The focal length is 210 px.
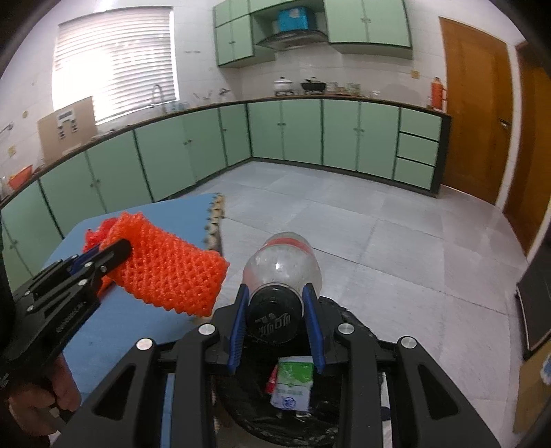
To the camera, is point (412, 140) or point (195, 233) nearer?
point (195, 233)

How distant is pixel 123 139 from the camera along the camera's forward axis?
120.4 cm

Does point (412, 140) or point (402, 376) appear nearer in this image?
point (402, 376)

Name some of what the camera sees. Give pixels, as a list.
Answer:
- black-lined bin [303, 416]
- clear plastic bottle [282, 265]
- green-and-white carton [293, 383]

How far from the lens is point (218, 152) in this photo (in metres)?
2.073

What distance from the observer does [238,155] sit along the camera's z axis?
234.0 cm

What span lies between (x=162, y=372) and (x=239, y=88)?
3.366 metres

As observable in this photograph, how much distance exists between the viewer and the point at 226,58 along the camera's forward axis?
77.83 inches

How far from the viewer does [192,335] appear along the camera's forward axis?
7.0 centimetres

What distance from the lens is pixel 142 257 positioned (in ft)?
0.490

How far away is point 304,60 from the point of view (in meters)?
1.923

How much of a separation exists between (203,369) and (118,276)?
0.133 m

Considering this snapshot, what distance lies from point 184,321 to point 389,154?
197.0cm

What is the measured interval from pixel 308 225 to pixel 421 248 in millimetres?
725

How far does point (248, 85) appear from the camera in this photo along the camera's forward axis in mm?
2517

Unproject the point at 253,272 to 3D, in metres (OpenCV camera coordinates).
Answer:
(-0.014, 0.022, 0.125)

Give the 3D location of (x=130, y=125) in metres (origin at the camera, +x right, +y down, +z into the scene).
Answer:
(-1.154, -0.859, 1.205)

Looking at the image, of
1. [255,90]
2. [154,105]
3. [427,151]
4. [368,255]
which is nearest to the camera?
[368,255]
